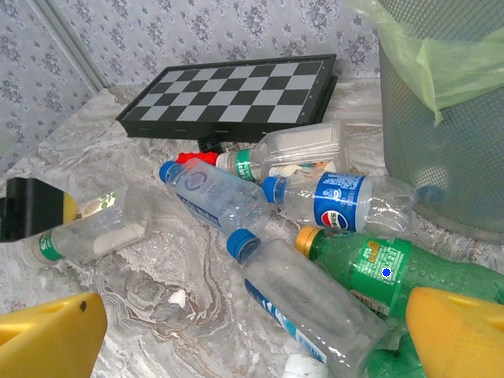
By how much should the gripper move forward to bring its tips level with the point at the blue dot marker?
~10.8 centimeters
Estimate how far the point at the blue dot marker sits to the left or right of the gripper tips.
right 9.7 centimeters
